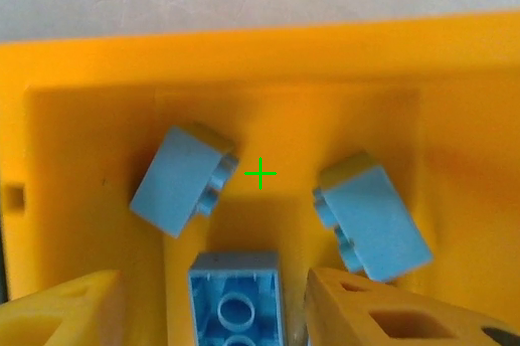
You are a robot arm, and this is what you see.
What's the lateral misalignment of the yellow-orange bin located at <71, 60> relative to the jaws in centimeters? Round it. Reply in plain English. The off-center distance of the yellow-orange bin located at <71, 60> from the gripper centerline is 3 cm left.
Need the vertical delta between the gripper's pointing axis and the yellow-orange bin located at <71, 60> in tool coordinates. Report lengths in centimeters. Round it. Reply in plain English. In the wrist view, the vertical jog that puts the tool tip in line with the yellow-orange bin located at <71, 60> is 5 cm up.
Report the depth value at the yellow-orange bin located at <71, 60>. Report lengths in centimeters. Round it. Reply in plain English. The image puts the yellow-orange bin located at <71, 60> at a depth of 8 cm.
